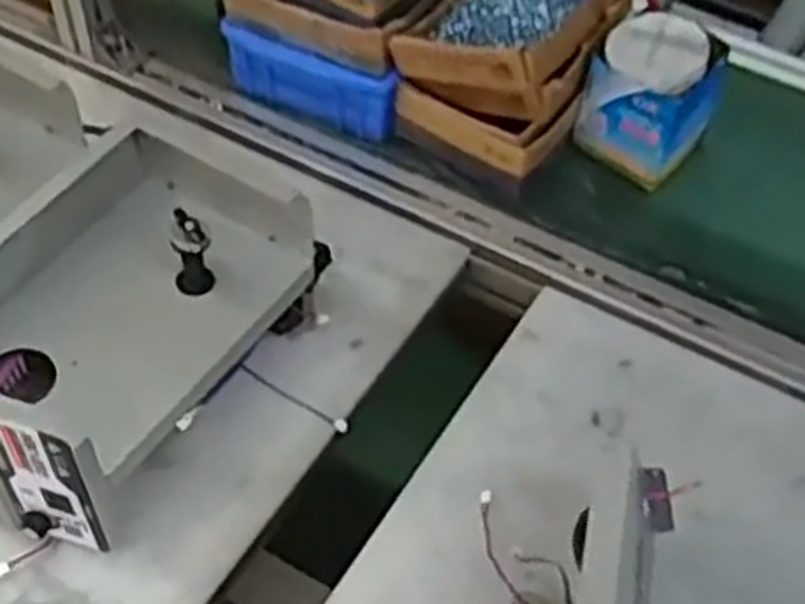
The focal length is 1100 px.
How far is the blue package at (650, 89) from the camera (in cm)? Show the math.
Edge pixels: (694, 21), (607, 165)
True size ≈ 15.0 cm
Size in the image = √((694 - 607)² + (165 - 21)²) = 168 px
Depth = focal length · true size / size in the image = 1100 · 15.0 / 168 = 98.2 cm
